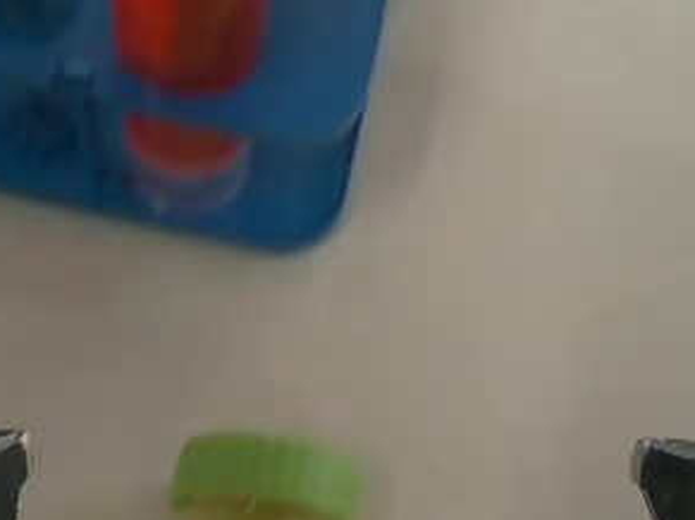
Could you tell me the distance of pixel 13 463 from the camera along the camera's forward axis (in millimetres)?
91

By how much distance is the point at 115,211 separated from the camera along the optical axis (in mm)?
223

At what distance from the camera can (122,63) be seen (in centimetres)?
18.7

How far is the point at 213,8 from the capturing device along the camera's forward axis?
167 mm

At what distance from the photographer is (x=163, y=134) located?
195 mm

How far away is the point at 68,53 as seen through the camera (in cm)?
18.7

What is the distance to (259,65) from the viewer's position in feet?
0.628

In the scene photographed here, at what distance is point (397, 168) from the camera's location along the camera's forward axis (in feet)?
0.817

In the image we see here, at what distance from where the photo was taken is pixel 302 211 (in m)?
0.215
